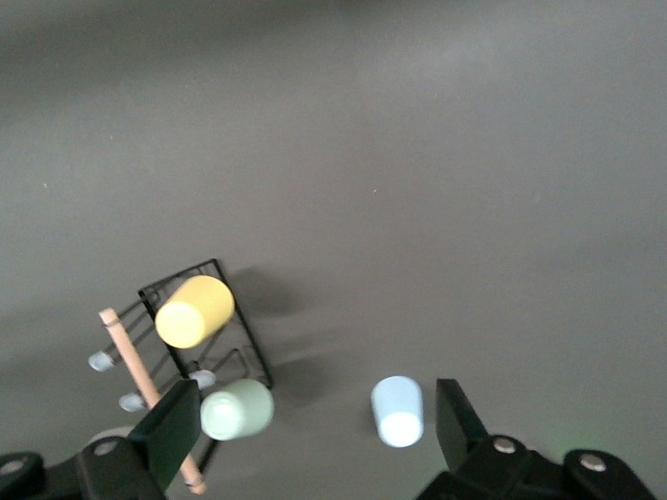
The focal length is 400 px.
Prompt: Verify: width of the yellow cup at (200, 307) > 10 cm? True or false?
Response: false

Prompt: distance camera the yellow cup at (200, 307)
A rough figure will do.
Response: 47 cm

